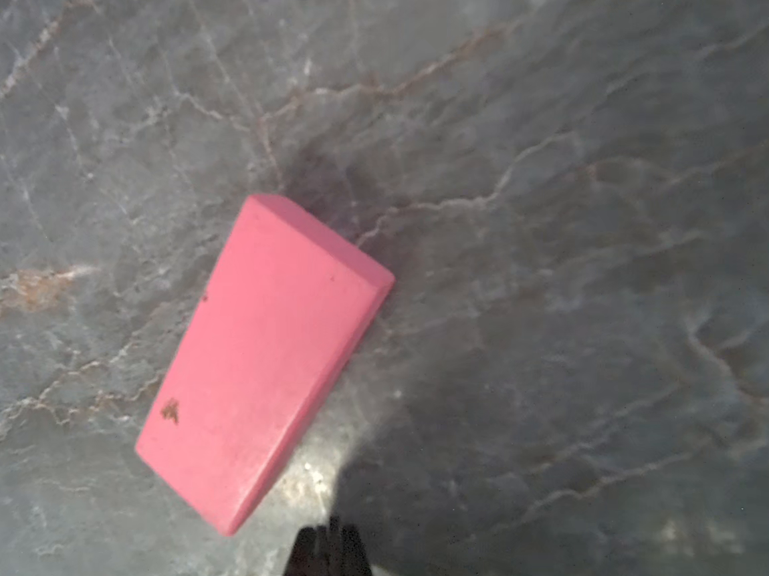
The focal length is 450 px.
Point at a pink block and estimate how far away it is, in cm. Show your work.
Position in the image: (293, 297)
Edge pixels: (188, 326), (319, 404)
Size in the image = √((319 − 188)² + (404 − 326)²) = 152 px
True size ≈ 2.8 cm
Depth = focal length × true size ÷ size in the image = 450 × 2.8 ÷ 152 = 8.3 cm
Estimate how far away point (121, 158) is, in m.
0.106
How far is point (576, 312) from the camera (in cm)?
7.7
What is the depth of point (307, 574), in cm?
8.0
